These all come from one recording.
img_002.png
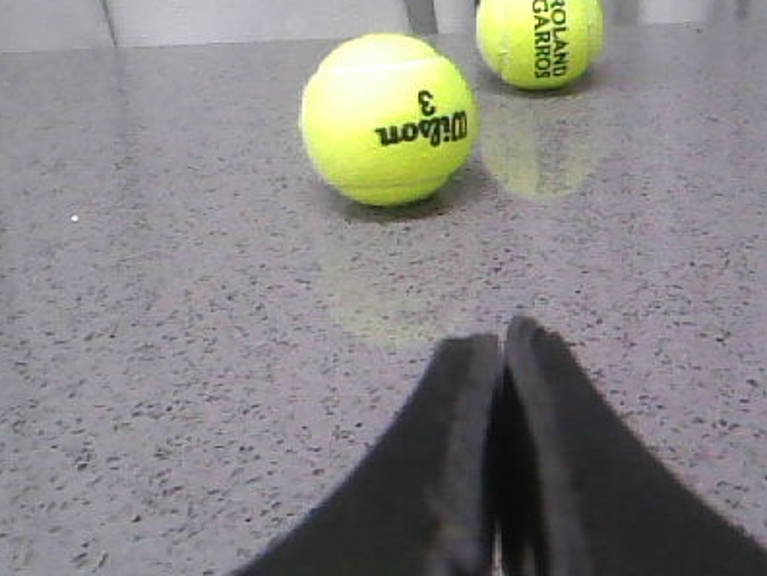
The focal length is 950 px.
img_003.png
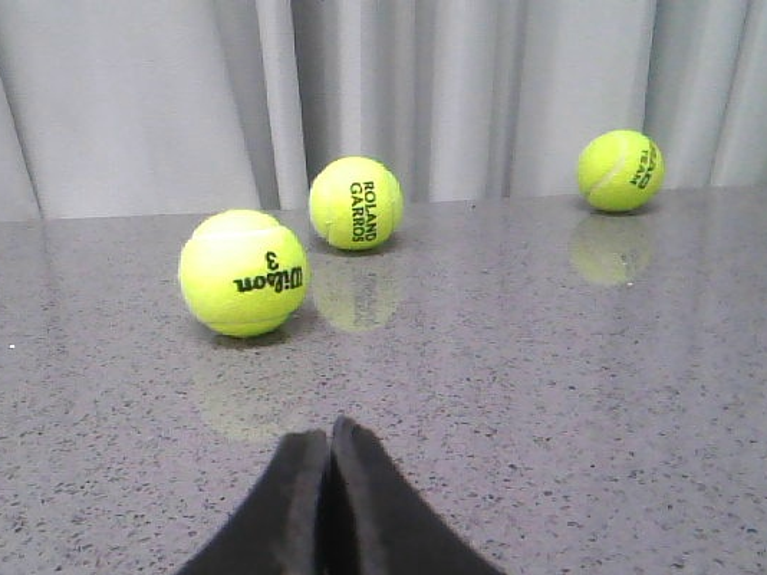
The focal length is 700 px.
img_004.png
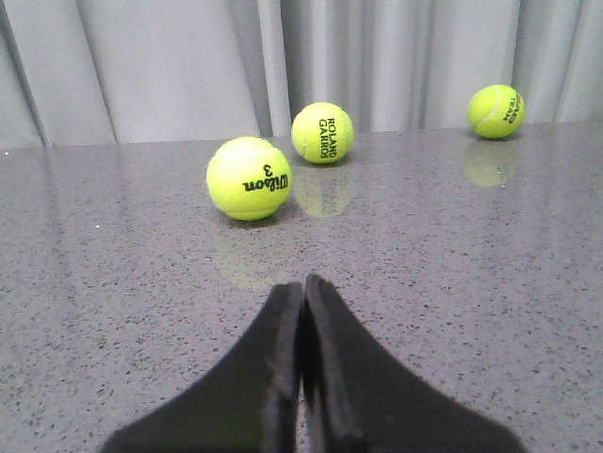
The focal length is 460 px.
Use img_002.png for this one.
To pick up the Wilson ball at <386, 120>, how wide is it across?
0.068 m, roughly.
